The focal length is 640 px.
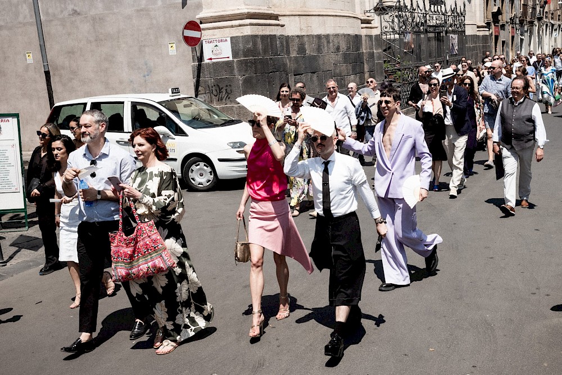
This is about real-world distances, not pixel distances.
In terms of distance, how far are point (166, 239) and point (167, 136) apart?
6.84 metres

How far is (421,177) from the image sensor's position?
5773mm

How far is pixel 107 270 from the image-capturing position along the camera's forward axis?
7137mm

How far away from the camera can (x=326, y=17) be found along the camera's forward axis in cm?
1922

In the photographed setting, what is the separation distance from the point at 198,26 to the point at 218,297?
10.8 meters

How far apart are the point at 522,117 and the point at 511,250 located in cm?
232

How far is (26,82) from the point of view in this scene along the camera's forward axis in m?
19.2

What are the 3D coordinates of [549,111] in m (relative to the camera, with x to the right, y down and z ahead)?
(8.70, -2.44, 20.75)

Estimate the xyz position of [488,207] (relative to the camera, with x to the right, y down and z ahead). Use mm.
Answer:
(2827, 272, 8758)

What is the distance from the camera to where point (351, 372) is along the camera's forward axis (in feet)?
14.2

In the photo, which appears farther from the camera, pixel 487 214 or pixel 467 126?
pixel 467 126

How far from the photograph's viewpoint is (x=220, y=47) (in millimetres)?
15992

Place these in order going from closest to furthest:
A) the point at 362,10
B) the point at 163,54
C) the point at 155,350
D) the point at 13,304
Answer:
the point at 155,350, the point at 13,304, the point at 163,54, the point at 362,10

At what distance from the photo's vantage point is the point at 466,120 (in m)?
10.1

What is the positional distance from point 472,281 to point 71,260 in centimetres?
378

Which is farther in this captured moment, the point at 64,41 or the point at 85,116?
the point at 64,41

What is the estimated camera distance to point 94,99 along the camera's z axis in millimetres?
12094

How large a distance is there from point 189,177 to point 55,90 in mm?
9166

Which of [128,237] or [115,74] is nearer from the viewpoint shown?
[128,237]

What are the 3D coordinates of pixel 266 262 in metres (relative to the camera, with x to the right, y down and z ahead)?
(-0.16, 0.83, 7.09)

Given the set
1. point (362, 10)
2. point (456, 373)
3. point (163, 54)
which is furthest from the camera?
point (362, 10)

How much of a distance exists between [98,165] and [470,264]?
12.1 ft

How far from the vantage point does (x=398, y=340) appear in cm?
477
